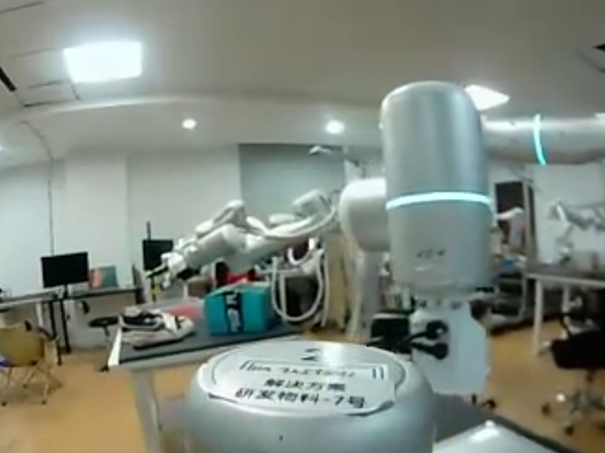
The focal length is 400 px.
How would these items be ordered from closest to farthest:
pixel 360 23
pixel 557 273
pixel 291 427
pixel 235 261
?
pixel 291 427 < pixel 235 261 < pixel 360 23 < pixel 557 273

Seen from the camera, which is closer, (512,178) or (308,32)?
(308,32)

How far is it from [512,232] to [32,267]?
6.29 metres

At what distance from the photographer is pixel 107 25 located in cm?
218.6

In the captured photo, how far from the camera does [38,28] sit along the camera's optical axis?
6.294ft

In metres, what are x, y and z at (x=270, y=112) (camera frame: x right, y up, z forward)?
(-0.350, 1.269, 4.244)

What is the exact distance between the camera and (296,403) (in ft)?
0.21

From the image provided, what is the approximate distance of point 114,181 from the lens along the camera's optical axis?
4521 mm

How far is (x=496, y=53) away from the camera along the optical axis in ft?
9.46

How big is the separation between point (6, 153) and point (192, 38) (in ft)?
9.58

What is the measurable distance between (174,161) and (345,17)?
3054mm

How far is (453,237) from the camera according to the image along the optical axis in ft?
1.01

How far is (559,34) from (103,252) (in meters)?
5.17

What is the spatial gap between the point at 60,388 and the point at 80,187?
8.238ft

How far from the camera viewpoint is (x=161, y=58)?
2.86 meters

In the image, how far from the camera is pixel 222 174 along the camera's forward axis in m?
5.06

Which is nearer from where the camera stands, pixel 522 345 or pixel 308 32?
pixel 308 32

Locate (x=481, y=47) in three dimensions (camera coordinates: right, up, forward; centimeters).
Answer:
(144.2, 156.7, 283.0)

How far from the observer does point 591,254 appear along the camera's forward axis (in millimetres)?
3199

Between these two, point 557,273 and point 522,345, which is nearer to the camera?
point 557,273

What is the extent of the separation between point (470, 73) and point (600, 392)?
2980mm

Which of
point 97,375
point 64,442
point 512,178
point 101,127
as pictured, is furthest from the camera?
point 512,178

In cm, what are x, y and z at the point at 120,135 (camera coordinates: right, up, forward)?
(-208.0, 112.6, 414.1)
